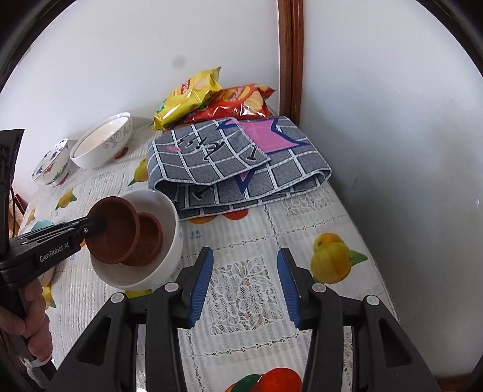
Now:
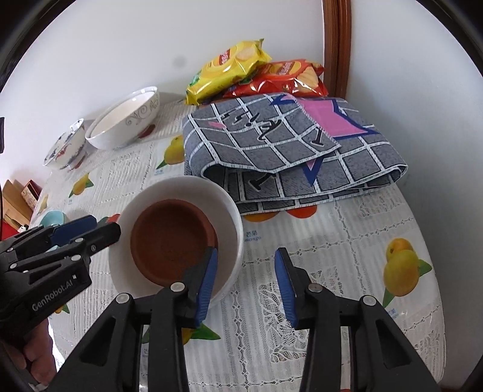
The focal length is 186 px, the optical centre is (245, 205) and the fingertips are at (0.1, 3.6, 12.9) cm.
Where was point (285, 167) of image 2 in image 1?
[219, 180]
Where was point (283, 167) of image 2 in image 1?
[217, 180]
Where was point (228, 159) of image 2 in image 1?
[173, 176]
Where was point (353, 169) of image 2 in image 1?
[278, 177]
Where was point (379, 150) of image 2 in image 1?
[304, 159]
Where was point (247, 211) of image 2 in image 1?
[191, 215]
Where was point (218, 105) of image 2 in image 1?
[176, 131]
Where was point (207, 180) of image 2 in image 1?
[158, 192]
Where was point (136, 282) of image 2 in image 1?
[112, 273]
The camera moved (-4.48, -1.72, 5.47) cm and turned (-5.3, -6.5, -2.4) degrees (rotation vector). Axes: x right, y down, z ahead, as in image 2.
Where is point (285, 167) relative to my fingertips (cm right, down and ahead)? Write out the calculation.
Same point in image 1: (219, 180)
Lens distortion: small
Without the rotation = (219, 180) rotated by (5.3, 6.5, 2.4) degrees = (241, 162)
Parallax in x = 241 - 285 = -44 px
Pixels from centre = 241 - 245 = -4 px
Depth = (focal length * move right - pixels from centre * move ahead) / parallax = (186 * (-4.48) - (-4) * 5.47) / (-44) = (-833.28 - (-21.88)) / (-44) = -811.4 / (-44) = 18.4 cm
Right of the camera ≈ 4.1 cm
Down from the camera ≈ -3.9 cm
Offset = (right, down, depth) - fingertips = (4.1, -3.9, 18.4) - (0.1, 3.6, 12.9) = (4.0, -7.5, 5.5) cm
Between the fingers? no
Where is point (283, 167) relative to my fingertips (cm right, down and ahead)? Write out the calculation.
Same point in image 1: (217, 180)
Lens distortion: small
Without the rotation = (217, 180) rotated by (5.3, 6.5, 2.4) degrees = (239, 162)
Parallax in x = 239 - 283 = -44 px
Pixels from centre = 239 - 245 = -6 px
Depth = (focal length * move right - pixels from centre * move ahead) / parallax = (186 * (-4.48) - (-6) * 5.47) / (-44) = (-833.28 - (-32.82)) / (-44) = -800.46 / (-44) = 18.2 cm
Right of the camera = (x - centre x) * depth / focal length = (283 - 245) * 18.2 / 186 = 3.7 cm
Down from the camera = (y - centre y) * depth / focal length = (167 - 205) * 18.2 / 186 = -3.7 cm
Offset = (right, down, depth) - fingertips = (3.7, -3.7, 18.2) - (0.1, 3.6, 12.9) = (3.6, -7.3, 5.3) cm
Between the fingers? no
